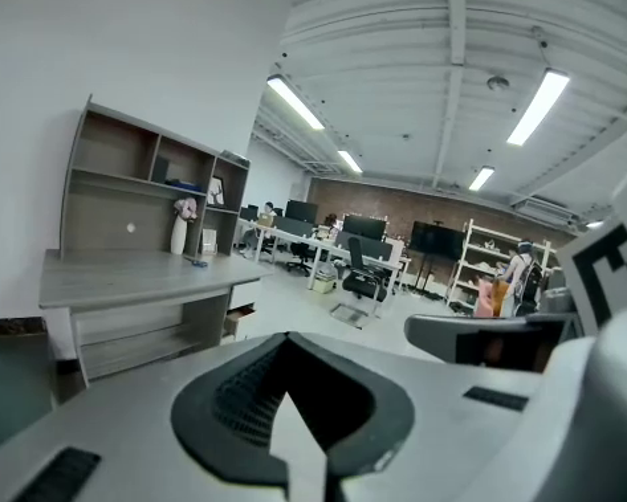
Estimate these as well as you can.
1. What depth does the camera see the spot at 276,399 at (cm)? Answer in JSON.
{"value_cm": 9.6}
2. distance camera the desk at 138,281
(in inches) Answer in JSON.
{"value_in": 20.3}
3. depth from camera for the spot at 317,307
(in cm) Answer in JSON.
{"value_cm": 254.9}
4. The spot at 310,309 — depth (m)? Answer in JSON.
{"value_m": 2.463}
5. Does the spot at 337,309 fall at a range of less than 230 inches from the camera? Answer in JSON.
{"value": true}
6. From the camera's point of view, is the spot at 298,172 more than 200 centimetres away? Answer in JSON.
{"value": true}
